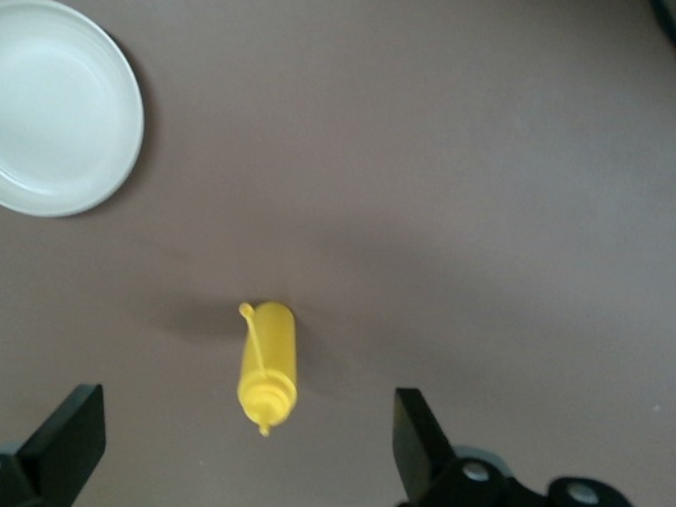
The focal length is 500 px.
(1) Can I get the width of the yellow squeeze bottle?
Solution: 47 millimeters.
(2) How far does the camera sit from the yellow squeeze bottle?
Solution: 412 millimeters.
